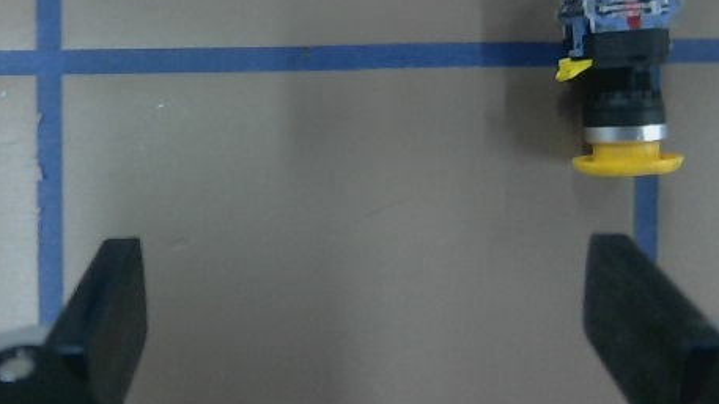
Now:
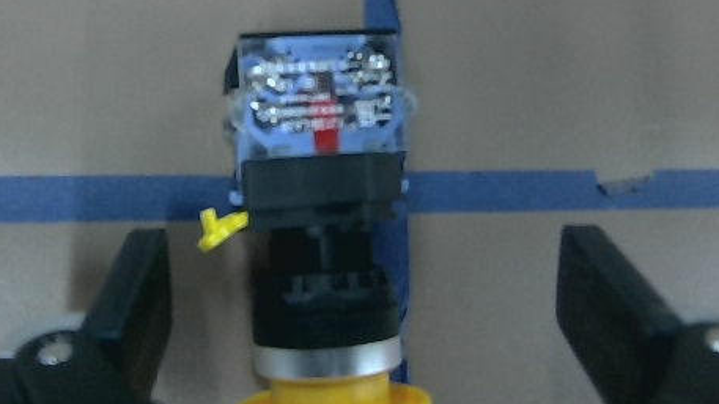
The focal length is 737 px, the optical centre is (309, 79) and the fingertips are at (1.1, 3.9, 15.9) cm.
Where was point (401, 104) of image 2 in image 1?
[674, 2]
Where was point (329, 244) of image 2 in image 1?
[631, 76]
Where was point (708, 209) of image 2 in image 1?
out of view
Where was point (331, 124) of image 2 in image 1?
[637, 13]
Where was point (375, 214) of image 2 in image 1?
[657, 61]
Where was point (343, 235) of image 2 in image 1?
[638, 72]
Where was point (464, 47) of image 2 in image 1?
out of view
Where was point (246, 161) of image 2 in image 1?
[593, 33]
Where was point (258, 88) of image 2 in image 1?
out of view
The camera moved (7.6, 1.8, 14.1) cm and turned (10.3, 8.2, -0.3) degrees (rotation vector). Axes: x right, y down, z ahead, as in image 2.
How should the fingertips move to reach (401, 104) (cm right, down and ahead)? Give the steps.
In image 1: (674, 2)
Lens distortion: small
With the camera's turn undone = (674, 2) rotated by (-10.3, -8.2, 0.3) degrees = (550, 137)
Shift in x = 550 − 401 = 149 px
Pixels from centre = 550 − 309 = 241 px
Depth = (focal length × move right − pixels from centre × move ahead) / shift = (737 × 7.6 − 241 × 14.1) / 149 = (5601.2 − 3398.1) / 149 = 2203.1 / 149 = 14.8 cm
Right of the camera = (x − centre x) × depth / focal length = (401 − 309) × 14.8 / 737 = 1.8 cm
Down from the camera = (y − centre y) × depth / focal length = (104 − 79) × 14.8 / 737 = 0.5 cm
Offset = (right, down, depth) − fingertips = (1.8, 0.5, 14.8) − (1.1, 3.9, 15.9) = (0.7, -3.4, -1.1) cm
Between the fingers? no
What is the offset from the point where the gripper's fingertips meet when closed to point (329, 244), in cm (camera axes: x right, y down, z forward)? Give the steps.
In image 1: (631, 76)
Lens distortion: small
With the camera's turn undone = (631, 76) rotated by (-10.3, -8.2, 0.3) degrees = (515, 208)
Shift in x = 515 − 329 = 186 px
Pixels from centre = 515 − 309 = 206 px
Depth = (focal length × move right − pixels from centre × move ahead) / shift = (737 × 7.6 − 206 × 14.1) / 186 = (5601.2 − 2904.6) / 186 = 2696.6 / 186 = 14.5 cm
Right of the camera = (x − centre x) × depth / focal length = (329 − 309) × 14.5 / 737 = 0.4 cm
Down from the camera = (y − centre y) × depth / focal length = (244 − 79) × 14.5 / 737 = 3.2 cm
Offset = (right, down, depth) − fingertips = (0.4, 3.2, 14.5) − (1.1, 3.9, 15.9) = (-0.7, -0.7, -1.4) cm
Between the fingers? yes
